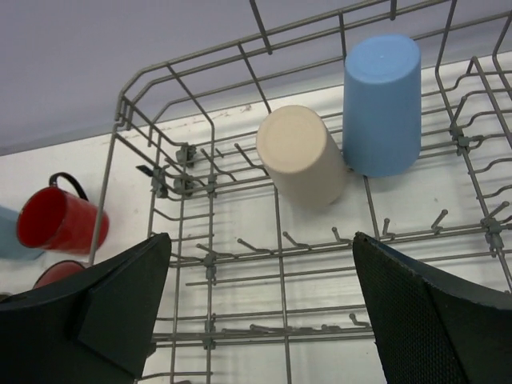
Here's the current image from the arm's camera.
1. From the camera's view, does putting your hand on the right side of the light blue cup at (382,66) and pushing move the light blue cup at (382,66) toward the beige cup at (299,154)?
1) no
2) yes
2
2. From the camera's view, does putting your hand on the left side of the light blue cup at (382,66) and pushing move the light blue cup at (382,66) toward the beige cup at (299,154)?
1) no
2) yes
1
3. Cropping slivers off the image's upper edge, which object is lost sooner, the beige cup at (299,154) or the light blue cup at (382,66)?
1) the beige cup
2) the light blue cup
2
